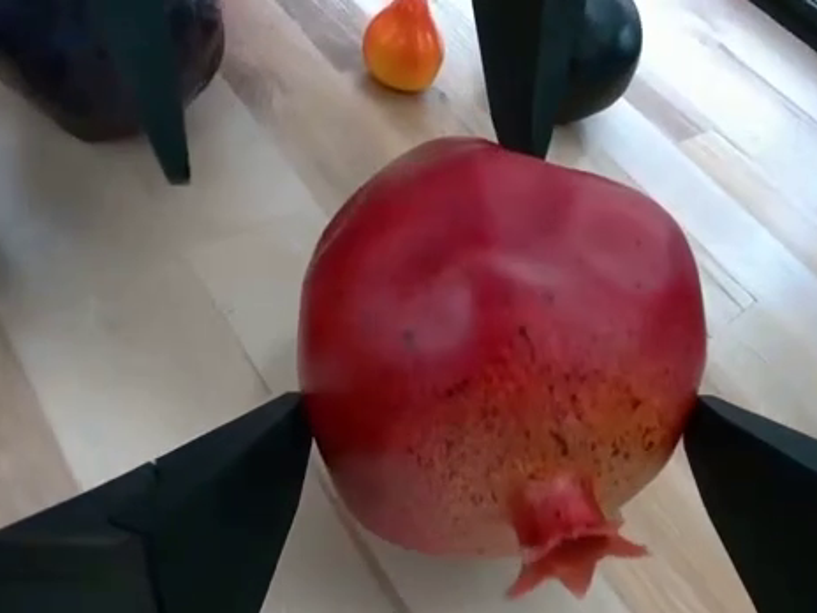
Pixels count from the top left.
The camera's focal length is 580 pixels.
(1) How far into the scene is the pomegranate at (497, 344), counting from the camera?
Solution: 79 millimetres
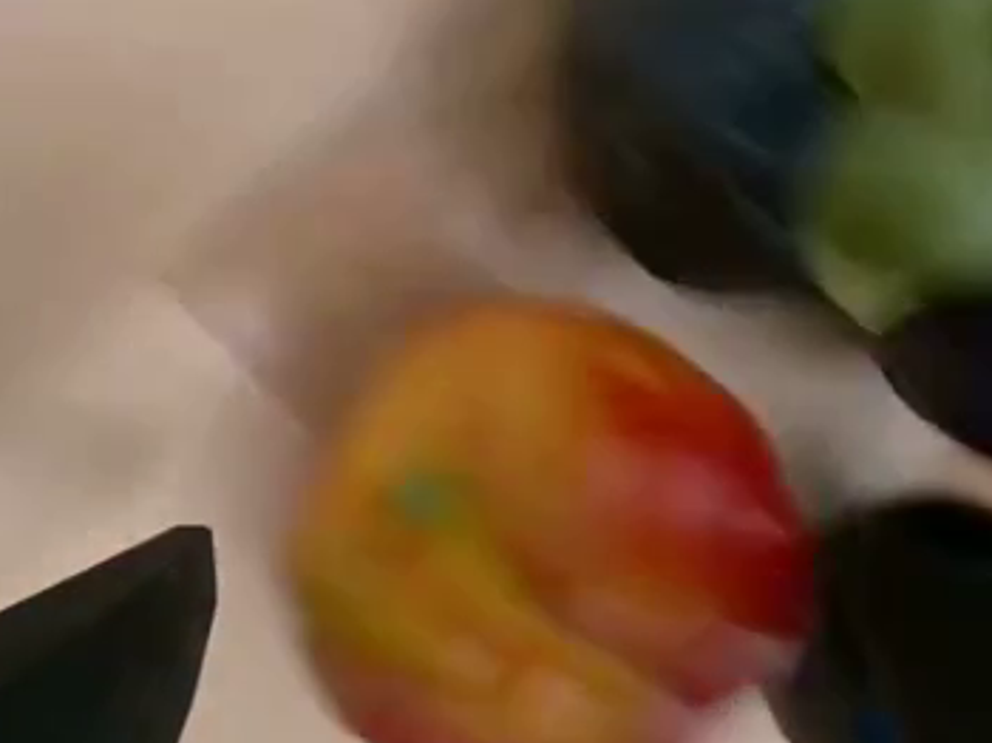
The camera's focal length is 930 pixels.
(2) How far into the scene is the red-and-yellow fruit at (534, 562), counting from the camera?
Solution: 100 millimetres
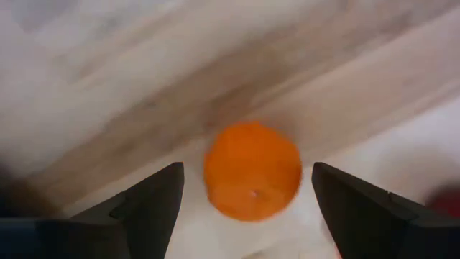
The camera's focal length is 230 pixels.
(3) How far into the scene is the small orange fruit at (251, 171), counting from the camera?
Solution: 90 millimetres
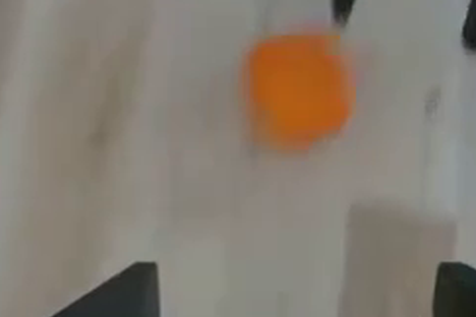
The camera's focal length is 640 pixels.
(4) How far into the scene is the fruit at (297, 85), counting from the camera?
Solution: 232 millimetres
